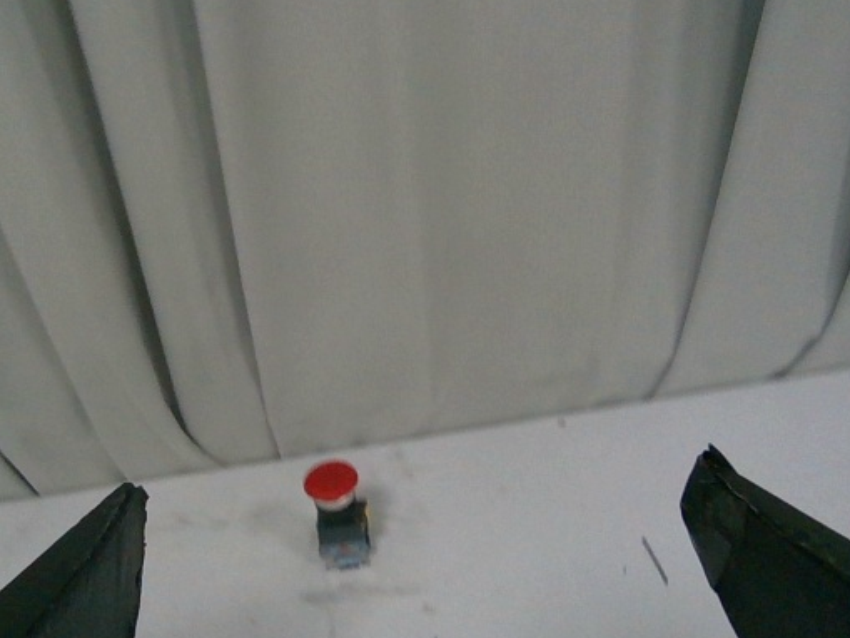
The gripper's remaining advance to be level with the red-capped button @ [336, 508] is 0.261 metres.
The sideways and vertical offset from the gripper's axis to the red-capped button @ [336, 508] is 0.008 metres to the left and 0.261 metres down.
